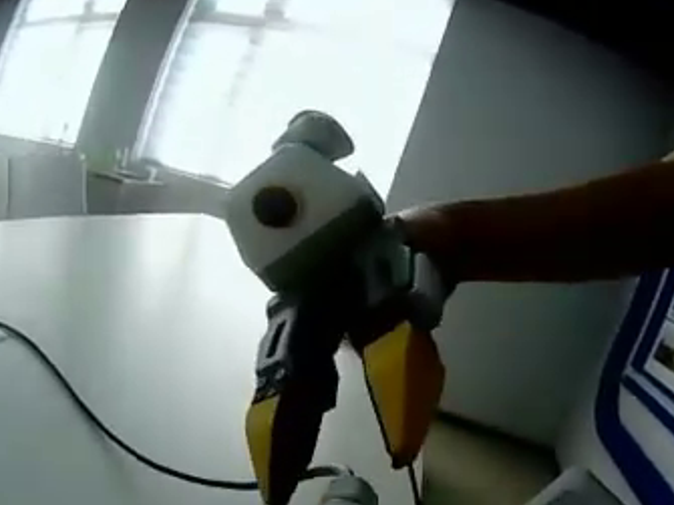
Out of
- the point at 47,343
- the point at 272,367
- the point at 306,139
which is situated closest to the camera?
the point at 272,367

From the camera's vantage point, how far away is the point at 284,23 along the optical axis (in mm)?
2453

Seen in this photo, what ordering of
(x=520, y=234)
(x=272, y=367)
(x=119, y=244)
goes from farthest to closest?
(x=119, y=244) > (x=520, y=234) > (x=272, y=367)

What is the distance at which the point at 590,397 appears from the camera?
6.450 feet

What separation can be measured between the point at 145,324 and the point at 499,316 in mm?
2011

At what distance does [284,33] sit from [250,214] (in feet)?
8.71

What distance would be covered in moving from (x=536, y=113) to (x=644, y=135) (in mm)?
670

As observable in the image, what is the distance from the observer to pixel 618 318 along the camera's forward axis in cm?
203.8

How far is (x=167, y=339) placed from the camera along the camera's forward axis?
62.1 cm

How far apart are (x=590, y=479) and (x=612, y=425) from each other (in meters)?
1.88

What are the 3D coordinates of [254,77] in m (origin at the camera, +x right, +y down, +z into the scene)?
(-0.511, -1.132, 2.518)

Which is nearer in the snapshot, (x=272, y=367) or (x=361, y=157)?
(x=272, y=367)

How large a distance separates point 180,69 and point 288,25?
0.81 metres

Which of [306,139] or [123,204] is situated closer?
[306,139]

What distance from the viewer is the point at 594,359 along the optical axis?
2.09 metres

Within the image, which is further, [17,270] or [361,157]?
[361,157]

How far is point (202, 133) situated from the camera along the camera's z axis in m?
2.63

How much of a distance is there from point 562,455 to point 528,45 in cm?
237.8

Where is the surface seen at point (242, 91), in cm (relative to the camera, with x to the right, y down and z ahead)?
(-58.9, -104.7, 254.2)

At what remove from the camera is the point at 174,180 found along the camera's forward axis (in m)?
2.64

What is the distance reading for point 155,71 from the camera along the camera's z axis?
263.9 cm

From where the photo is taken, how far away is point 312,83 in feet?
7.97

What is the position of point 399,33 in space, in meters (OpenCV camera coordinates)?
(0.358, -1.327, 2.284)
